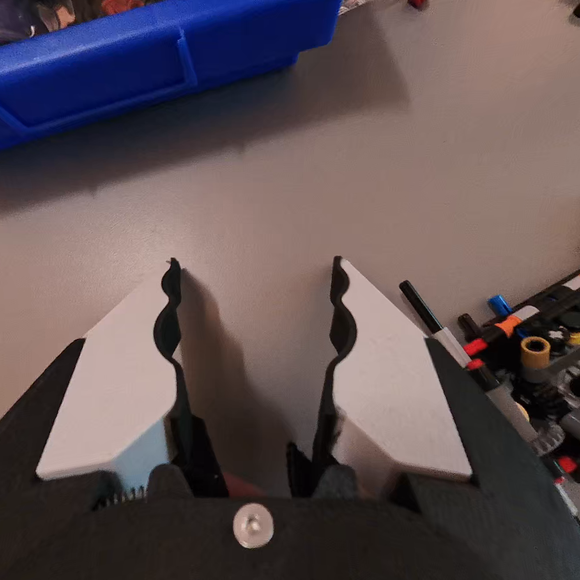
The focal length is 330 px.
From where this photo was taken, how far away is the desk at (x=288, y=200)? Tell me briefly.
161 mm from the camera.
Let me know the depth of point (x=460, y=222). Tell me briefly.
Close to 164 mm.
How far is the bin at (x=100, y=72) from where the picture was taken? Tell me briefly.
Looks like 122 mm.
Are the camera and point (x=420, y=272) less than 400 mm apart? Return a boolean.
true
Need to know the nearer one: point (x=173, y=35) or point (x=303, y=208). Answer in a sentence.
Point (x=173, y=35) is in front.
